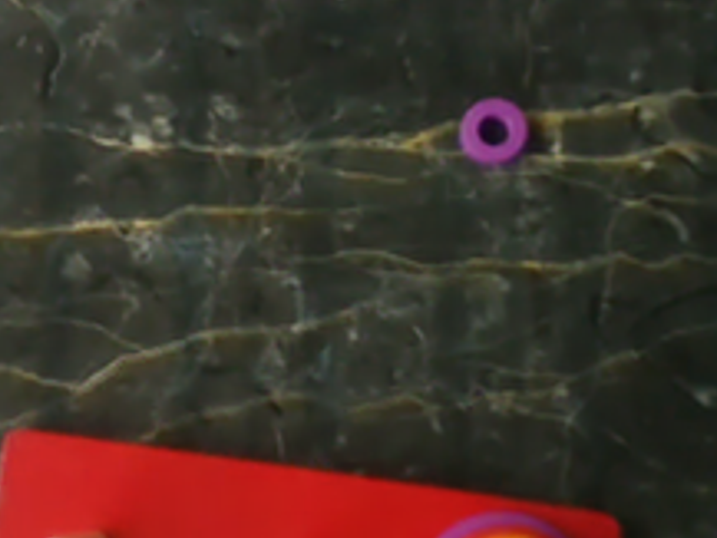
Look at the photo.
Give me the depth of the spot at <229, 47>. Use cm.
Its depth is about 45.3 cm.
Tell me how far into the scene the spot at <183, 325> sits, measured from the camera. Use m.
Roughly 0.442 m from the viewpoint.
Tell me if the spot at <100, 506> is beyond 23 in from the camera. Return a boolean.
false
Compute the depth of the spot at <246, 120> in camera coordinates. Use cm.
Depth: 45.0 cm.
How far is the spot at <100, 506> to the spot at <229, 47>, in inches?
It's about 5.6 in.
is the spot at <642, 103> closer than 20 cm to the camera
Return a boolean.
false
